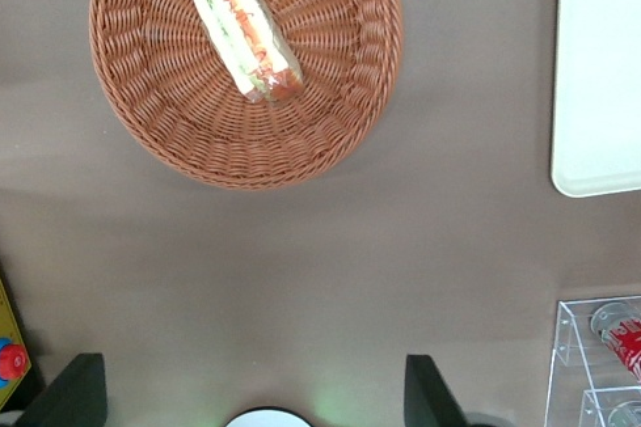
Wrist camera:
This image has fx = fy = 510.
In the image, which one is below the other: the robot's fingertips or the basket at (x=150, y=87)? The robot's fingertips appear below the basket at (x=150, y=87) in the image.
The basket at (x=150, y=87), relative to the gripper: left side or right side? left
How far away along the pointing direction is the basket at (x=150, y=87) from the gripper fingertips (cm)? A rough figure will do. Around 39cm to go.
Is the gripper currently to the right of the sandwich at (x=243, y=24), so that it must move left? Yes
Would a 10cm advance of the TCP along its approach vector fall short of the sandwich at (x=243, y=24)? Yes
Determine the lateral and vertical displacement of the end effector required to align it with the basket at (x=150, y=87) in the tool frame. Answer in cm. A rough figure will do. It's 14cm to the left and 11cm up.
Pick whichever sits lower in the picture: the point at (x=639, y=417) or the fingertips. The point at (x=639, y=417) is lower in the picture.
